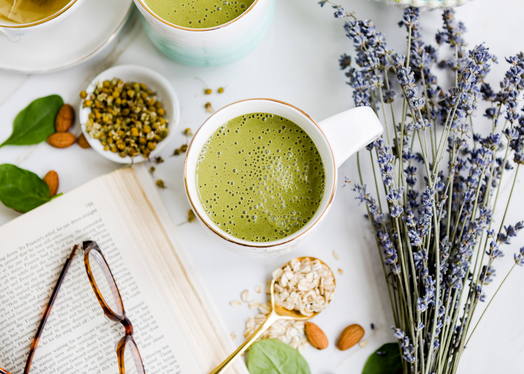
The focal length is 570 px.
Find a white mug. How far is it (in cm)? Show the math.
Pixel: (325, 141)
Edges: (193, 210), (375, 115)
Apparent size = √((375 − 193)² + (210 − 115)²) = 205 px
Real size ≈ 12.5 cm
Depth = focal length × real size ÷ apparent size = 570 × 12.5 ÷ 205 = 34.8 cm
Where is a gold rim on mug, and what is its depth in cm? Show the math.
Pixel: (256, 243)
Edges: (193, 207), (329, 146)
Apparent size = √((329 − 193)² + (207 − 146)²) = 149 px
Real size ≈ 8.8 cm
Depth = focal length × real size ÷ apparent size = 570 × 8.8 ÷ 149 = 33.7 cm
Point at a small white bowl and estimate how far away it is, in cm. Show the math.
Pixel: (152, 85)
Edges: (97, 152), (161, 75)
Apparent size = √((161 − 97)² + (152 − 75)²) = 100 px
Real size ≈ 7.2 cm
Depth = focal length × real size ÷ apparent size = 570 × 7.2 ÷ 100 = 41.0 cm
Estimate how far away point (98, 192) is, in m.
0.40
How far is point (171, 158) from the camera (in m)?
0.42
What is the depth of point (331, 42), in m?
0.43
